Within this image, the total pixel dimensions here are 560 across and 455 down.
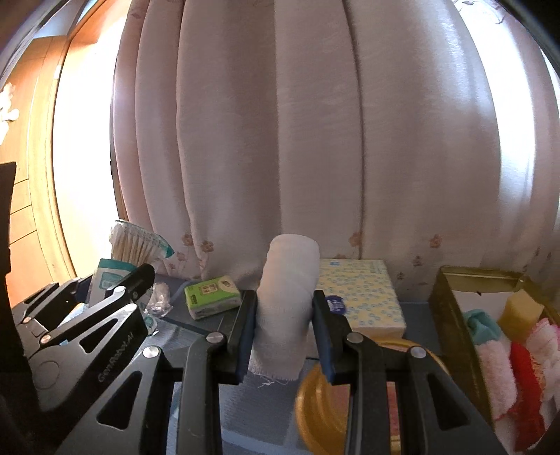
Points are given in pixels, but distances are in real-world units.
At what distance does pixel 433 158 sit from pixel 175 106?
1.079 ft

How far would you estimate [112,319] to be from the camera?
0.075 meters

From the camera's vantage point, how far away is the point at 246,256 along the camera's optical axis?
11.78 inches

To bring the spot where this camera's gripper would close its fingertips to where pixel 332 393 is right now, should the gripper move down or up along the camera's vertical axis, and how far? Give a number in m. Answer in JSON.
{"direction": "down", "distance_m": 0.060}

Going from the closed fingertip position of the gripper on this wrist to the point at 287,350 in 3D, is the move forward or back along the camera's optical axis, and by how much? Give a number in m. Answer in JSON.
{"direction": "back", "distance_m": 0.026}

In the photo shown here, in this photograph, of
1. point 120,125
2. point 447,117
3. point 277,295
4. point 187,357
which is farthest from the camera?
point 120,125

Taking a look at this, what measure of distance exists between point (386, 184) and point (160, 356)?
0.253 metres

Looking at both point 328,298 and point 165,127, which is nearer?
point 328,298

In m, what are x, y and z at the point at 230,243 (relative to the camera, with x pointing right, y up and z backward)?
(-0.070, -0.004, -0.287)

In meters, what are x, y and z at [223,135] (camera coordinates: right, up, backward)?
(-0.066, 0.120, -0.219)

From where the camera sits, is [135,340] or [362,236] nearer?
[135,340]

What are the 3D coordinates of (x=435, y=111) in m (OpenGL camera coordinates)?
(0.170, 0.143, -0.159)

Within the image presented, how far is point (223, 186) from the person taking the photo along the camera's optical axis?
247 mm

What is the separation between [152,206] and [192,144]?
127mm

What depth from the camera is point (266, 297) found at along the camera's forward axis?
0.111m

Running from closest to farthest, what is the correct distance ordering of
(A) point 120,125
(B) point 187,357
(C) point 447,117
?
(B) point 187,357 → (C) point 447,117 → (A) point 120,125

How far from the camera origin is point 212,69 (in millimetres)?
179

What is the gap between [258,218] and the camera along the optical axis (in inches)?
10.67

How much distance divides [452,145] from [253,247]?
11.27 inches

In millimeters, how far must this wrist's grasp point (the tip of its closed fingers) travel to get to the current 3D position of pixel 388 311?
112

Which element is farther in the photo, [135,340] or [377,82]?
[377,82]

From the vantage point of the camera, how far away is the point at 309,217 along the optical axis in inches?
10.16

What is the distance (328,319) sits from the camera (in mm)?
93

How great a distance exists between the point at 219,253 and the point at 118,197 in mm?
315

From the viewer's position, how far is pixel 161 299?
259mm

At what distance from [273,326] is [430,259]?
0.246m

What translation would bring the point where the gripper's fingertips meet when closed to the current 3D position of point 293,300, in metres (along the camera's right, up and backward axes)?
(0.005, 0.005, 0.017)
